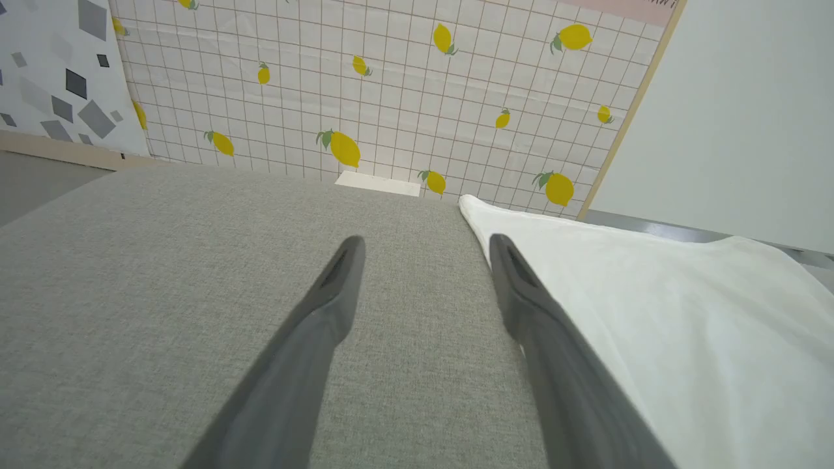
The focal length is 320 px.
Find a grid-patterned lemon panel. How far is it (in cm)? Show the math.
Position in the image: (391, 98)
Edge pixels: (143, 109), (633, 109)
Span in the image = 633 - 143 = 490 px
Real span ~ 126.9 cm
Distance from the camera = focal length * real span / span in the image = 320 * 126.9 / 490 = 82.9 cm
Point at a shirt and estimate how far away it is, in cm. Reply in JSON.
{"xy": [684, 312], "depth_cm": 25.7}
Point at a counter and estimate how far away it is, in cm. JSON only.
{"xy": [163, 294], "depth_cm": 20.6}
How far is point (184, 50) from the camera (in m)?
0.754
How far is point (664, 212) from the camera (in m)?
1.063
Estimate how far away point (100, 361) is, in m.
0.163
